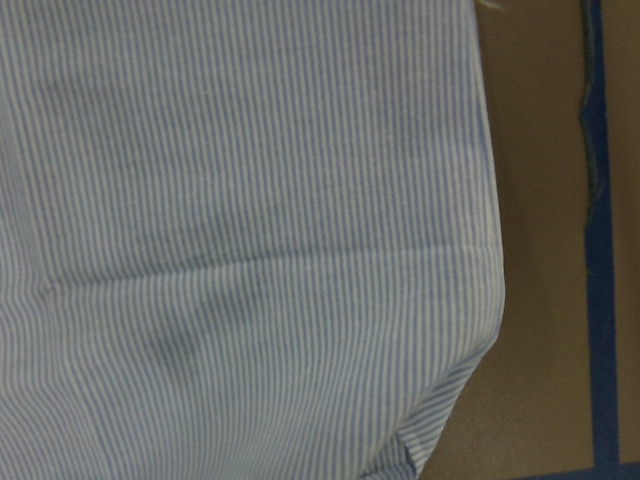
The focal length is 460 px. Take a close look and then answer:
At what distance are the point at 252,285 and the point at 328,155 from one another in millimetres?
52

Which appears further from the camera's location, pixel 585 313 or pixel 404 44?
pixel 585 313

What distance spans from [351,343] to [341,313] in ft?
0.035

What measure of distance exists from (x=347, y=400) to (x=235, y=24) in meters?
0.129

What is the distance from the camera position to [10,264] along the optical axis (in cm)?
16.1

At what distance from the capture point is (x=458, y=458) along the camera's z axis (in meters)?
0.181

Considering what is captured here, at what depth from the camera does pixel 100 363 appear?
0.531ft

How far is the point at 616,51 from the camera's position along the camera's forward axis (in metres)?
0.155

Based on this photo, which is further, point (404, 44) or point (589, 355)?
point (589, 355)

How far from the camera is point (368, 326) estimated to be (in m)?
0.158

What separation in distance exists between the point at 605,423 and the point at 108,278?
194 mm

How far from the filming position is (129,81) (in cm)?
15.2

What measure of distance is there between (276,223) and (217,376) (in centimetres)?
5.9

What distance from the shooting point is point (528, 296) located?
0.170 meters

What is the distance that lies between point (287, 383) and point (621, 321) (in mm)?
125

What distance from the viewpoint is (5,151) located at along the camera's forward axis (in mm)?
155

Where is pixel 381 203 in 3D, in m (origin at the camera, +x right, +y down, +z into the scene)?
(0.020, -0.012, 0.157)

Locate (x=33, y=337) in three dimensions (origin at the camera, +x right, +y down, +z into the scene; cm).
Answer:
(-10.2, 3.5, 16.3)

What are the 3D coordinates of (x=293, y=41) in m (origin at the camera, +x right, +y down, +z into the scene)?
(-0.009, -0.064, 0.150)

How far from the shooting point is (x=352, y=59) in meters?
0.151
